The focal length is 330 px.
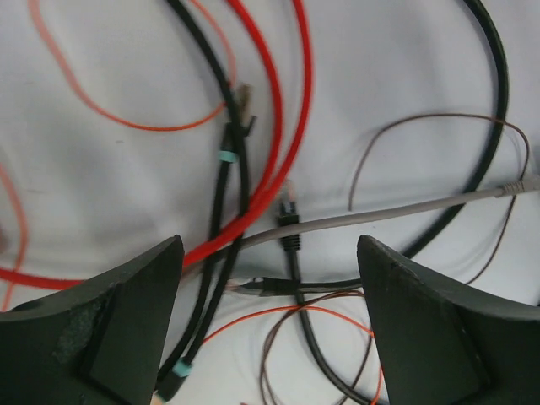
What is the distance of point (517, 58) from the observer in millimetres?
225

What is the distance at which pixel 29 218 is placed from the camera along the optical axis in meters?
0.17

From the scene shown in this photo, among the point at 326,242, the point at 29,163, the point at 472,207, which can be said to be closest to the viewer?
the point at 29,163

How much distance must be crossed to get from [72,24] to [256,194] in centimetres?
12.6

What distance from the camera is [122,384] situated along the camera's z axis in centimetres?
9.0

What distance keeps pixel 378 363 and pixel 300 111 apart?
0.18 m

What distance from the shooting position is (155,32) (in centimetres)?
17.3

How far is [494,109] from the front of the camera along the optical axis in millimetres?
226

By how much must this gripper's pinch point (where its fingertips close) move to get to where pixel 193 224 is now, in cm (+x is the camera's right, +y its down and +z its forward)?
(-4.4, -0.7, 4.3)

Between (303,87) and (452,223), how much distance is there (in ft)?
0.47

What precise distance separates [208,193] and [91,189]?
0.06 m

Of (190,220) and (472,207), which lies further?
(472,207)

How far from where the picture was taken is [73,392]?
0.07 metres

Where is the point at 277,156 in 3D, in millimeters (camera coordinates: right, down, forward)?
(2, -28, 193)

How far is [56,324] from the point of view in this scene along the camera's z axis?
63 mm

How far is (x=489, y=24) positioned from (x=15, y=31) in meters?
0.27

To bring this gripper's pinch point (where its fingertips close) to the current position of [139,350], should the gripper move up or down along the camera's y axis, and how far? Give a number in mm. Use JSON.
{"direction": "down", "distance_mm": 27}

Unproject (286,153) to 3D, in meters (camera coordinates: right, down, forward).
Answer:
(0.008, -0.030, 0.197)

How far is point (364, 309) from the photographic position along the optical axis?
0.23 m

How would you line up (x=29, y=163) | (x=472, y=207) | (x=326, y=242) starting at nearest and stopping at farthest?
1. (x=29, y=163)
2. (x=326, y=242)
3. (x=472, y=207)

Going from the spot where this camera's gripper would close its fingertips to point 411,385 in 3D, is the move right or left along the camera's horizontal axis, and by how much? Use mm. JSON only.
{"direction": "right", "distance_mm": 41}

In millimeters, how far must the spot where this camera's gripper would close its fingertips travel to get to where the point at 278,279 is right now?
59

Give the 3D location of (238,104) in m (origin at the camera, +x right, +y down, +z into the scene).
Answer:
(-0.019, -0.056, 0.184)

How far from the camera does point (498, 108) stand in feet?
0.74

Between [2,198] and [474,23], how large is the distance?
0.978 feet

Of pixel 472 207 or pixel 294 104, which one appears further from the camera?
pixel 472 207

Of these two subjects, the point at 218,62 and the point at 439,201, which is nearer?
the point at 218,62
